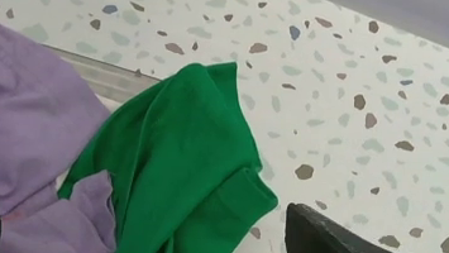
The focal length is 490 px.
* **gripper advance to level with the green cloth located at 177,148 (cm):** 11.3
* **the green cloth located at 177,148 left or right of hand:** right
